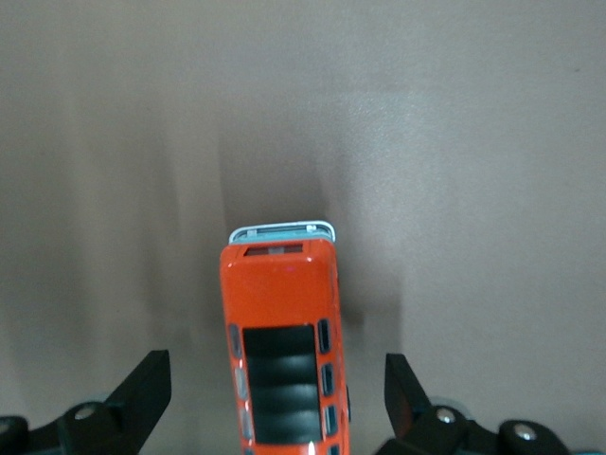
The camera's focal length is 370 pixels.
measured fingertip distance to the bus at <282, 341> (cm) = 4
